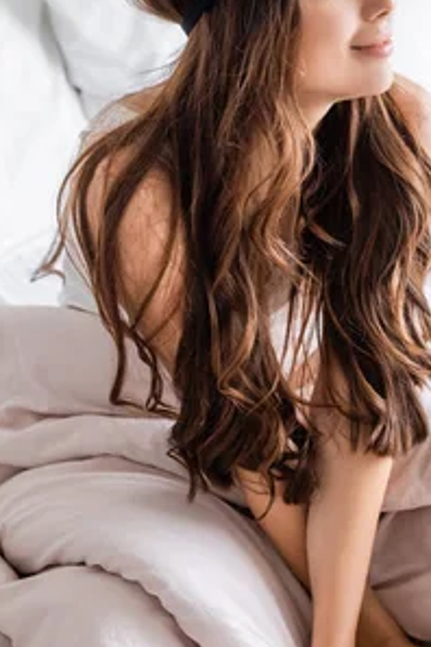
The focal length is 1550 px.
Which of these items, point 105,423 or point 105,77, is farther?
point 105,77

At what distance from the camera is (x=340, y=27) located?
1.33m

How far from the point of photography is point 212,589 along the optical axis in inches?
53.0

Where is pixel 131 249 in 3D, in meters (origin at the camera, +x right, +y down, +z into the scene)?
(-0.08, -0.07, 1.43)

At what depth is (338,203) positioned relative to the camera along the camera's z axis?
1491 mm

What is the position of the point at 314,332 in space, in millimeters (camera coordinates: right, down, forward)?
(96, 8, 1508)

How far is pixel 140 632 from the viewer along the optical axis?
4.30ft

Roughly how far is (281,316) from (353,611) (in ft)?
0.95

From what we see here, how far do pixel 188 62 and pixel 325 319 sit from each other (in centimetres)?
29

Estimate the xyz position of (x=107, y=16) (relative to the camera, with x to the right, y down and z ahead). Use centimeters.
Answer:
(-14, -41, 204)

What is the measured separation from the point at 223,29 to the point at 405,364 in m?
0.36

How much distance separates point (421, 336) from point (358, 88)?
10.7 inches

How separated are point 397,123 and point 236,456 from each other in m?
0.36

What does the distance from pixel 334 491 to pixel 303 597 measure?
117 millimetres

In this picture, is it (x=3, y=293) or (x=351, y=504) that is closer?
(x=351, y=504)

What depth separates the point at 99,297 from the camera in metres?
1.46

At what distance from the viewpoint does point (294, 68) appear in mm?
1329

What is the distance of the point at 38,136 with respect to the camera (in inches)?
79.5

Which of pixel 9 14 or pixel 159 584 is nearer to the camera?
pixel 159 584

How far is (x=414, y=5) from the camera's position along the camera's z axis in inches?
86.6

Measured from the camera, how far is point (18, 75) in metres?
2.03
